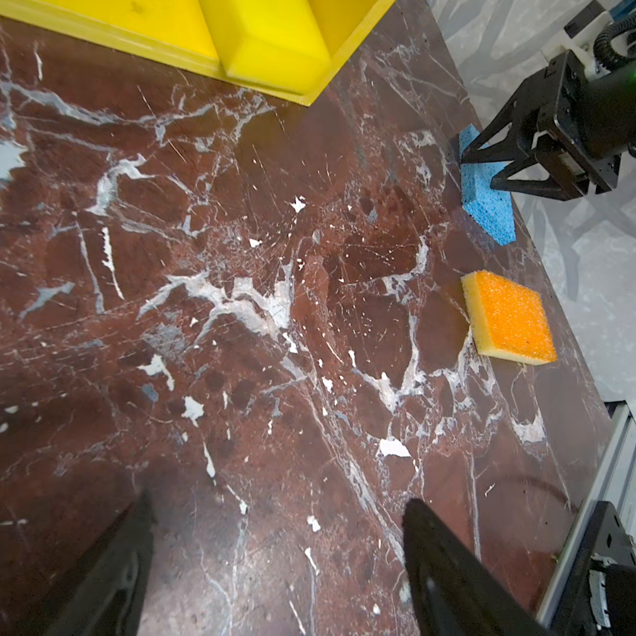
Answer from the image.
The displacement from the fingertips to the blue sponge seen at (486, 204) in the end-effector frame is 23 cm to the right, 2 cm up and 33 cm forward.
In the gripper's forward direction, the gap from the tips to the thick yellow sponge seen at (503, 306) measures 23 cm.
The arm's lateral step to align the jaws with the thick yellow sponge seen at (503, 306) is 21 cm to the right.
